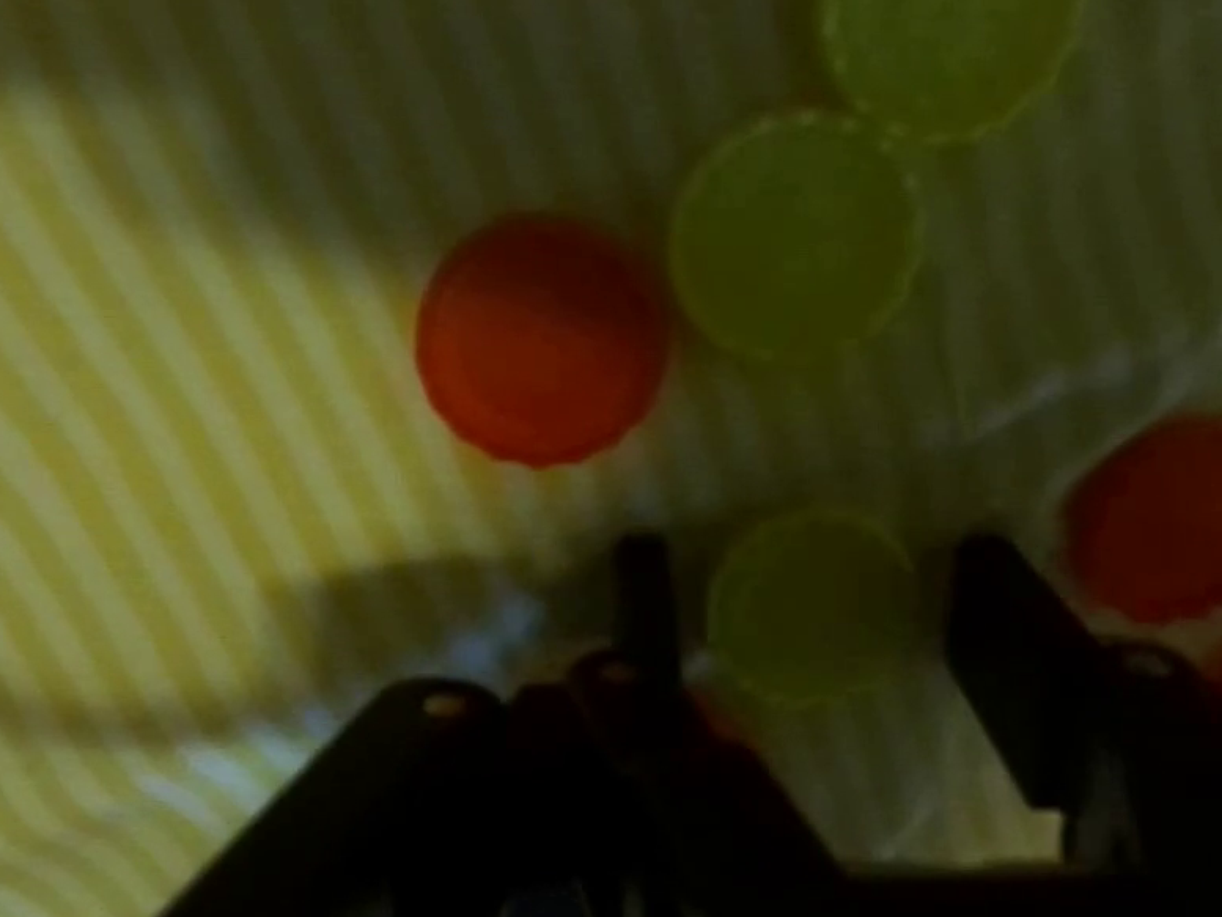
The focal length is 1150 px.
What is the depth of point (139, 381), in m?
0.144
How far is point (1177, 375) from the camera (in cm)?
15.4
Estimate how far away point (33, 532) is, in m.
0.150
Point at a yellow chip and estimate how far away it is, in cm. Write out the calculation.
Position in the image: (809, 615)
Endpoints: (706, 608), (925, 608)
Apparent span = 925 − 706 = 219 px
Actual span ≈ 3.1 cm
Distance from the camera = focal length × actual span ÷ apparent span = 1150 × 3.1 ÷ 219 = 16.3 cm
